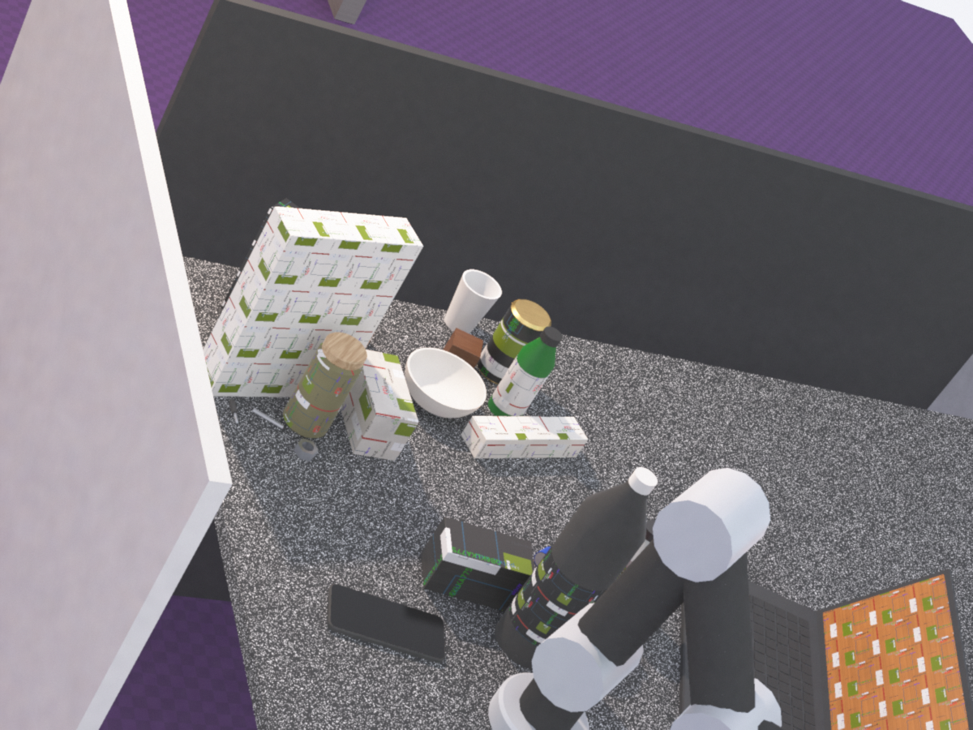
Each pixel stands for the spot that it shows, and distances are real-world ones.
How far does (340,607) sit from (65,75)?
702mm

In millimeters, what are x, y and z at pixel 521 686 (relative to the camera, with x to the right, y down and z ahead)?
(43, 388, 2179)

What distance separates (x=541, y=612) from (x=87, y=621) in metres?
0.709

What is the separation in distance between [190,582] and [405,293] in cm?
76.4

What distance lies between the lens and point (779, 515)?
9.130 ft

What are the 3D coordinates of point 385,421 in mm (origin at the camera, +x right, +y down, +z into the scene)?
(-133, 74, 2387)

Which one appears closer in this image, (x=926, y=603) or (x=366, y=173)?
(x=926, y=603)

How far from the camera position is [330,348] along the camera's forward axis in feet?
7.604

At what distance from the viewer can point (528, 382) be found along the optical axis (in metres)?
2.586

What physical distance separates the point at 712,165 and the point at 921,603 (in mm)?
838

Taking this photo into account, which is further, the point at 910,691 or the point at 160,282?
the point at 910,691

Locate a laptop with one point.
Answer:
[860,659]

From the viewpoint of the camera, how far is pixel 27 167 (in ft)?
6.948

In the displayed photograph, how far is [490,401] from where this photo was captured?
2.638 m

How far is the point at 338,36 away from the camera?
2.612m

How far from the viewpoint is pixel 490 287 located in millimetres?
2743

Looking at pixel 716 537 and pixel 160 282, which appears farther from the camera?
pixel 716 537

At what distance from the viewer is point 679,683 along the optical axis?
7.784 feet
